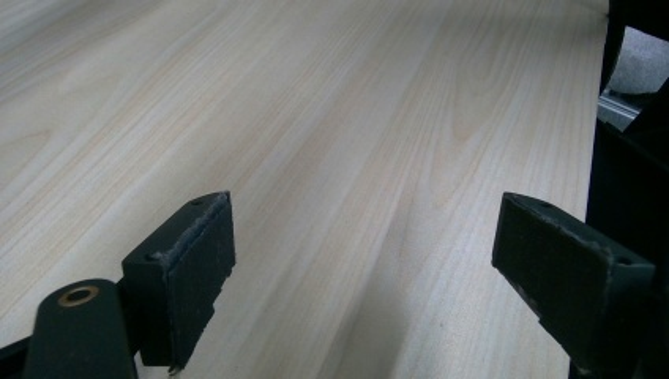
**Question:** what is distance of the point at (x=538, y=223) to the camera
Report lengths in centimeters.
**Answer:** Close to 7.7 centimeters.

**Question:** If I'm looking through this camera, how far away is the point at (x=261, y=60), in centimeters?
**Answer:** Maybe 18.7 centimeters.

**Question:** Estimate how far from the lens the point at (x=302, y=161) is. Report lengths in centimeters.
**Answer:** It's 16.0 centimeters away.

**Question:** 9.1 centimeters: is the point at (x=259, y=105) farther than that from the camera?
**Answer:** Yes

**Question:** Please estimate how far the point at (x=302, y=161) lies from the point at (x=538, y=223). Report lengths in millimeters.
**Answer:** approx 105 millimeters

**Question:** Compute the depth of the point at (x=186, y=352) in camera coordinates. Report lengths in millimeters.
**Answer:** That's 71 millimeters.

